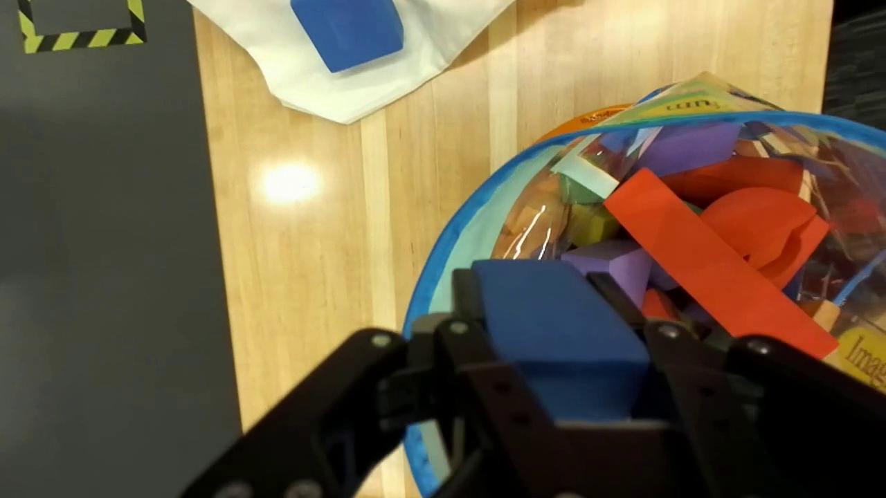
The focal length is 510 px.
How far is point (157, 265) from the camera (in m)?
1.883
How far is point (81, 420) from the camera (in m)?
2.103
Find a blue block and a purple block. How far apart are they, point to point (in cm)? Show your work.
Blue block: pixel (351, 26), depth ≈ 45.3 cm
Purple block: pixel (687, 147), depth ≈ 35.6 cm
Offset in the image plane ≈ 28.3 cm
Depth offset = 45.3 − 35.6 = 9.7 cm
Distance = √(offset in the image plane² + depth offset²) = √(28.3² + 9.7²) = 29.9 cm
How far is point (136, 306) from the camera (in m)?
1.940
